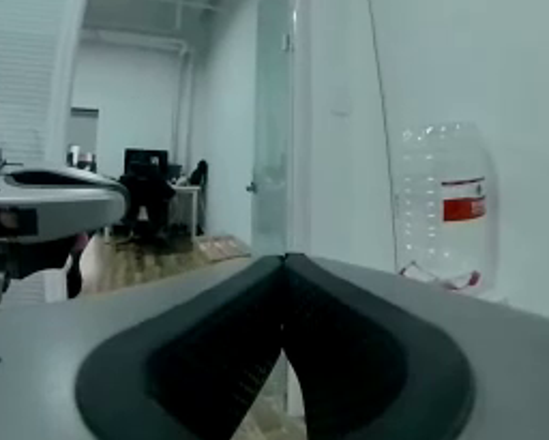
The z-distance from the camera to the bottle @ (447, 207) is 75.4 cm.
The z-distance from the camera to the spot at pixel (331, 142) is 135.4 cm.
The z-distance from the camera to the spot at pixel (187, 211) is 460.1 cm.
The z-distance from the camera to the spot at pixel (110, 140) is 431.0 cm.
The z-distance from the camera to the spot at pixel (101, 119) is 420.1 cm.
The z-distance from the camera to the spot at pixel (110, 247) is 387.4 cm.
